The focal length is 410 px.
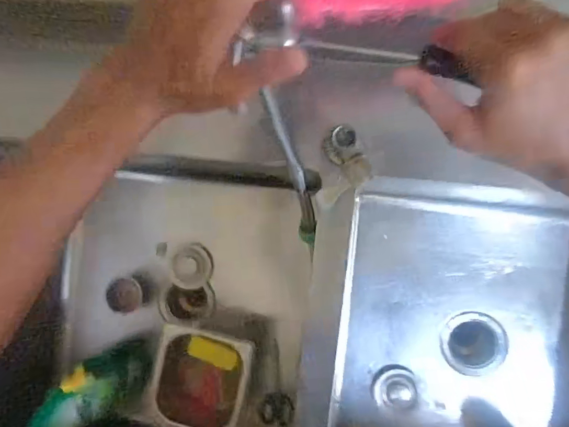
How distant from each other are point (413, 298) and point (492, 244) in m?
0.17

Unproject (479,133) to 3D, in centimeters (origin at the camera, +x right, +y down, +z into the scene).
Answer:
(12.8, -5.3, 27.2)

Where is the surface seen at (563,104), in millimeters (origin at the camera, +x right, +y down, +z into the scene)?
(165, -64, 245)

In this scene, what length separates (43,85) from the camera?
2.597 feet

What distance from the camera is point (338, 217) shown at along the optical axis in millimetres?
462

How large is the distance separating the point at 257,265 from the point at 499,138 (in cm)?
76.4

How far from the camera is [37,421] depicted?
640mm

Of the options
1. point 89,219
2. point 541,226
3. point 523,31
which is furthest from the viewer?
point 89,219

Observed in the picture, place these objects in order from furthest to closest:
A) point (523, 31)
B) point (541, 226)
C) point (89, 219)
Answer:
point (89, 219)
point (541, 226)
point (523, 31)

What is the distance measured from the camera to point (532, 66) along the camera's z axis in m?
0.24

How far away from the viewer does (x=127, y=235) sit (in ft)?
2.72

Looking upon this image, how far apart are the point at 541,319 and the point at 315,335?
0.41 m

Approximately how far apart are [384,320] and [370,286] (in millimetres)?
68

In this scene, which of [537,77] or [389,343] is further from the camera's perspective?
[389,343]

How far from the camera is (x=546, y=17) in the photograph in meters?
0.24

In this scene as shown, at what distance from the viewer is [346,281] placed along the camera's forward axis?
0.76 metres

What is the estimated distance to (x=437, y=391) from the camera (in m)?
0.74

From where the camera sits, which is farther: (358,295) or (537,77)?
(358,295)

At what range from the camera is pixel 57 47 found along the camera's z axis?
0.79 metres

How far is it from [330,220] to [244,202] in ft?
1.76

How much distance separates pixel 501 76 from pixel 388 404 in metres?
0.66

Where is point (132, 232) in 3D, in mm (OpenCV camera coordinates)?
(-308, 39, 839)
